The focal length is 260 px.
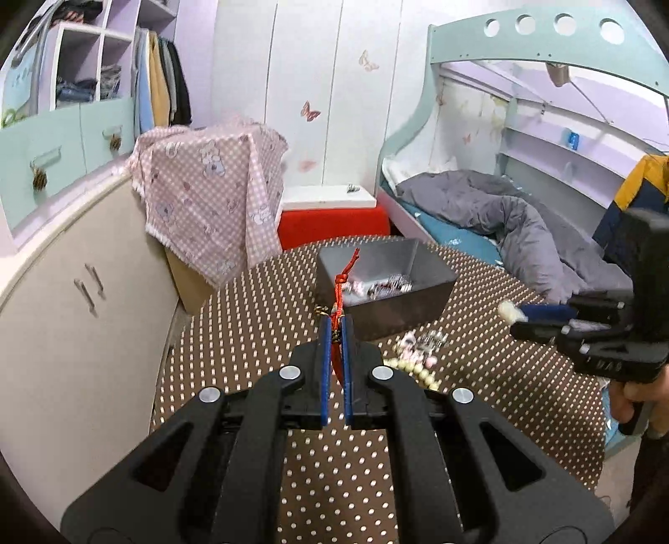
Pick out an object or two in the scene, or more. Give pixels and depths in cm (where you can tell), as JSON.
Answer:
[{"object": "grey jewelry box", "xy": [389, 273], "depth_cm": 35.5}, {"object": "red-corded bracelet", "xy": [338, 288]}]

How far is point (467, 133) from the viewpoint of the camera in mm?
1654

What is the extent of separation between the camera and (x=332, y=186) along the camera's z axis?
1670mm

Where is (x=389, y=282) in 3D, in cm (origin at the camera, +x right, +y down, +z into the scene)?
(7.4, 3.2, 35.4)

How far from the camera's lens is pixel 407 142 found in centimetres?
161.0

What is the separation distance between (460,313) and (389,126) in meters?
1.57

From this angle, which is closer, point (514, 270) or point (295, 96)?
point (514, 270)

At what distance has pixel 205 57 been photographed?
987 mm

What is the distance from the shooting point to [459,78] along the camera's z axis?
4.480ft

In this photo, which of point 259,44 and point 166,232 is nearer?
point 166,232

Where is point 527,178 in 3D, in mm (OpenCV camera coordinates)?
(1546, -650, 1591)

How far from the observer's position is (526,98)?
135.1 cm

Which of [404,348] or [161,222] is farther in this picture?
[161,222]

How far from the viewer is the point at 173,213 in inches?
33.23

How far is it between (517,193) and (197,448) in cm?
180.6

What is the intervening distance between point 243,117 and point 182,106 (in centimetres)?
39.0

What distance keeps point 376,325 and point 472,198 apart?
127.0 centimetres

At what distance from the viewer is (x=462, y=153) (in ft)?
5.70
